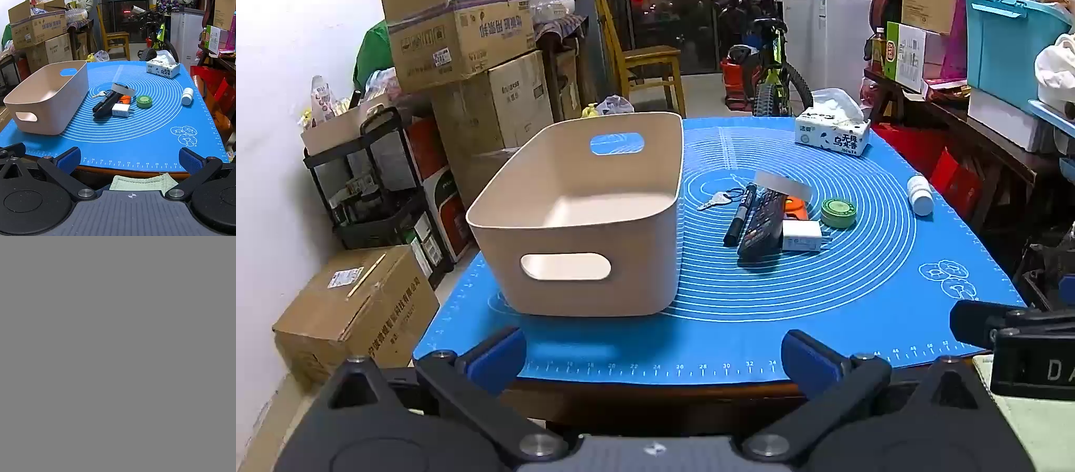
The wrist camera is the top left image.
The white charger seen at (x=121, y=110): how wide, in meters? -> Probably around 0.050 m.
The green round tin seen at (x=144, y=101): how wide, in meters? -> Probably around 0.048 m.
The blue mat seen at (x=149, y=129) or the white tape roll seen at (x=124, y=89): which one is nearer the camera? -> I'd say the blue mat.
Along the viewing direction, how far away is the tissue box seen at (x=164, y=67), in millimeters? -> The camera is 636 mm from the tissue box seen at (x=164, y=67).
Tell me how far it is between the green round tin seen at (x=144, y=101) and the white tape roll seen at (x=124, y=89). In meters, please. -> Estimated: 0.074 m.
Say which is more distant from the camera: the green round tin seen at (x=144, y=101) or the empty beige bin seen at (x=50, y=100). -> The green round tin is farther.
